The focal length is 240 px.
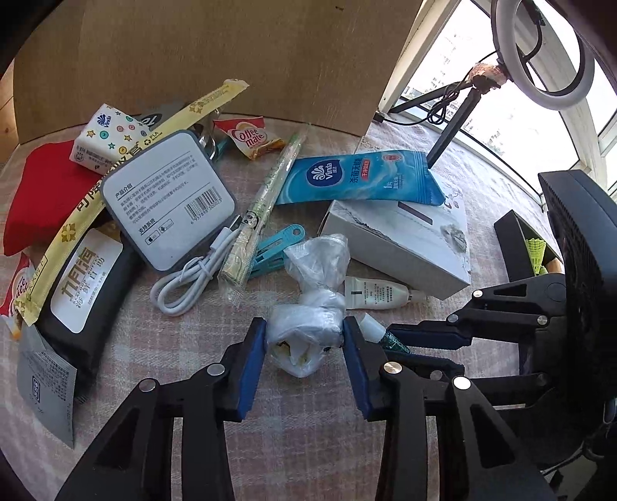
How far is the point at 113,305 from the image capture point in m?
0.105

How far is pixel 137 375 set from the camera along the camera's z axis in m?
0.101

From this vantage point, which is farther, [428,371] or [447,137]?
[447,137]

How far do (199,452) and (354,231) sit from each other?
13.9 cm

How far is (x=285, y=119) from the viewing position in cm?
23.4

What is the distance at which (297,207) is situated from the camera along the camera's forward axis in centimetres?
18.3

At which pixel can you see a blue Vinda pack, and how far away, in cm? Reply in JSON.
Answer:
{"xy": [359, 177], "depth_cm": 15.0}

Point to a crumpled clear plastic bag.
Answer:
(309, 332)

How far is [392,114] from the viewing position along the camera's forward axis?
0.336 m

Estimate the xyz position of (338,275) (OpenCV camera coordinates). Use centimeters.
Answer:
(1.8, 0.7, 12.7)

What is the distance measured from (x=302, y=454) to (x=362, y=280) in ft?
0.414

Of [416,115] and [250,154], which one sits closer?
[250,154]

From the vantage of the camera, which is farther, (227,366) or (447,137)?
(447,137)

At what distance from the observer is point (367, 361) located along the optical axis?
0.276 ft

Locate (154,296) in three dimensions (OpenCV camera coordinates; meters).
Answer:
(-0.086, 0.020, 0.116)

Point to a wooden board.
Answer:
[231, 50]

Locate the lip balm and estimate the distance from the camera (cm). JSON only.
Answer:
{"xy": [393, 341], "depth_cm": 14.2}

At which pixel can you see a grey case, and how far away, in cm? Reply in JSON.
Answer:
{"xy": [170, 200], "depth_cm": 11.4}

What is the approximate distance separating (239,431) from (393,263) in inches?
5.81

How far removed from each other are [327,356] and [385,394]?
7.5 cm

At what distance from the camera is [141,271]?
12.7 centimetres

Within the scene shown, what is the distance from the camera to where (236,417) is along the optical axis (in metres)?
0.064
